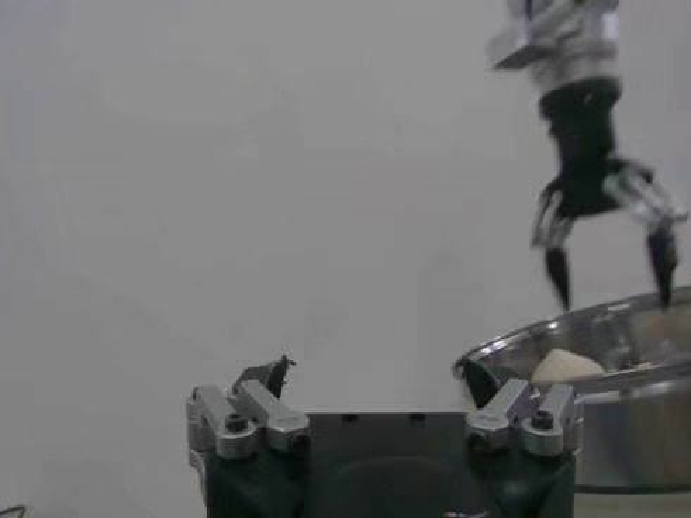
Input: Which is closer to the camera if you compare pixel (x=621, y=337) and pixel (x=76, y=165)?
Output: pixel (x=621, y=337)
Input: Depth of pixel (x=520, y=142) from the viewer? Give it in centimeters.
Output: 67.6 centimetres
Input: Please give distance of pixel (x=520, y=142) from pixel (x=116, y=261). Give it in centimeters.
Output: 60.1 centimetres
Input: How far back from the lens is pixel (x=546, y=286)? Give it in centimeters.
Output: 66.8 centimetres
